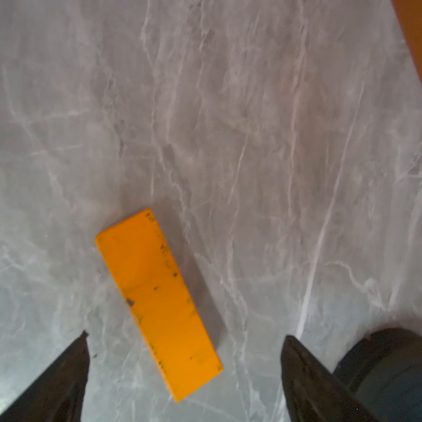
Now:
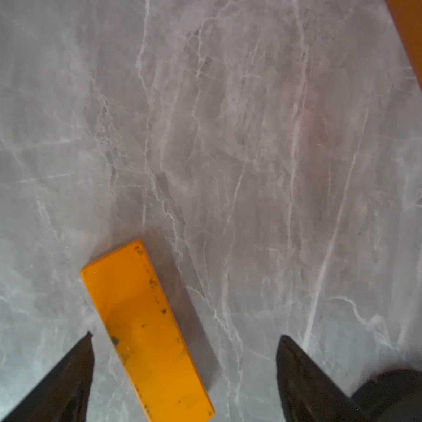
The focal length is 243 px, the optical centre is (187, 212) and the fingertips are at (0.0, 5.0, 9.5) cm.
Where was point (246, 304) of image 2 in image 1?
[249, 270]
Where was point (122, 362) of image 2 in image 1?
[137, 322]
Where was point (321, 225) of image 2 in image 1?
[320, 195]
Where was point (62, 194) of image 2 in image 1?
[73, 165]
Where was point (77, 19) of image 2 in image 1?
out of view
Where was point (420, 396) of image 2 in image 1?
[409, 350]
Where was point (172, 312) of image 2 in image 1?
[182, 276]
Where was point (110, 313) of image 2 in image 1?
[124, 277]
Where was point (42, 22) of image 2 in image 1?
out of view
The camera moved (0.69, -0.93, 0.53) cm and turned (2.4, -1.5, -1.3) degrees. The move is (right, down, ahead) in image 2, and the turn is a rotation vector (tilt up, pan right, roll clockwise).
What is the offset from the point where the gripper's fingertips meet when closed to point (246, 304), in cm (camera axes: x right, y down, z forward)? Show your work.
Match in image 1: (249, 270)
Lens distortion: small
Corrected for the turn = (249, 270) rotated by (-2.4, 1.5, 1.3) degrees = (255, 283)
Parallax in y = 283 - 304 = -21 px
Pixels from centre = 283 - 212 = 71 px
Depth = (focal length × move down - pixels from centre × move ahead) / parallax = (243 × (-0.93) - 71 × 0.53) / (-21) = (-225.99 - 37.63) / (-21) = -263.62 / (-21) = 12.6 cm
Right of the camera ≈ 3.1 cm
Down from the camera ≈ 4.5 cm
From the fingertips = (right, down, depth) - fingertips = (3.1, 4.5, 12.6) - (0.0, 5.0, 9.5) = (3.1, -0.5, 3.1) cm
Between the fingers? no
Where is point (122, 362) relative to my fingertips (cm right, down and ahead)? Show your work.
Match in image 1: (137, 322)
Lens distortion: small
Corrected for the turn = (137, 322) rotated by (-2.4, 1.5, 1.3) degrees = (140, 333)
Parallax in y = 333 - 362 = -29 px
Pixels from centre = 333 - 212 = 121 px
Depth = (focal length × move down - pixels from centre × move ahead) / parallax = (243 × (-0.93) - 121 × 0.53) / (-29) = (-225.99 - 64.13) / (-29) = -290.12 / (-29) = 10.0 cm
Right of the camera ≈ -2.7 cm
Down from the camera ≈ 5.8 cm
From the fingertips = (right, down, depth) - fingertips = (-2.7, 5.8, 10.0) - (0.0, 5.0, 9.5) = (-2.7, 0.8, 0.5) cm
Between the fingers? maybe
